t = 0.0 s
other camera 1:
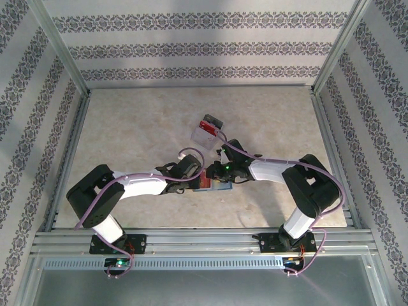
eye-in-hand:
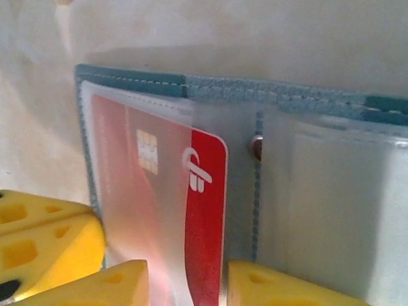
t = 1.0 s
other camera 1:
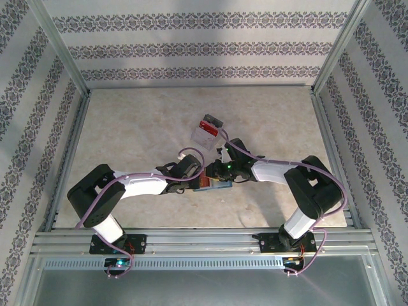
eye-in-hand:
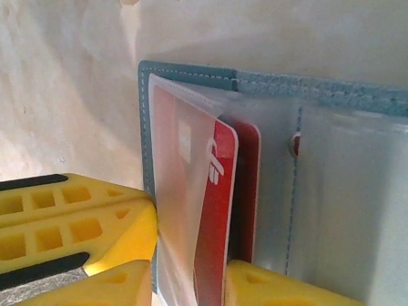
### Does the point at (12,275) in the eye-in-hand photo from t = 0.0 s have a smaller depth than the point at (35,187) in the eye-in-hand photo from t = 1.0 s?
yes

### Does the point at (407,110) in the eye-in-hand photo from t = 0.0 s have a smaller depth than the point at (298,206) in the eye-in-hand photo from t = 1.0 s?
yes

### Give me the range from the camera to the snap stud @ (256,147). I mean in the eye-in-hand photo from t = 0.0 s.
8.5 centimetres

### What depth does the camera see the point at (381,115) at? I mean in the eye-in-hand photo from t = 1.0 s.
7.5 centimetres

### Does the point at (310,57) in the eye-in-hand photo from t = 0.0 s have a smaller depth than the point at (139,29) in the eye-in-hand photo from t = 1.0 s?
yes

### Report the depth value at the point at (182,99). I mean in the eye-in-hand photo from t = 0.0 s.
9.3 centimetres

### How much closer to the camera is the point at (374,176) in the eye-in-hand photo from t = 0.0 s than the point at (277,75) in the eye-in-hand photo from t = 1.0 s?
2.6 centimetres

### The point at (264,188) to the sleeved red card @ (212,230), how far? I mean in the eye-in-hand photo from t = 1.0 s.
1.7 centimetres

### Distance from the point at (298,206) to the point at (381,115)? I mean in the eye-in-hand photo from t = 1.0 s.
2.9 centimetres

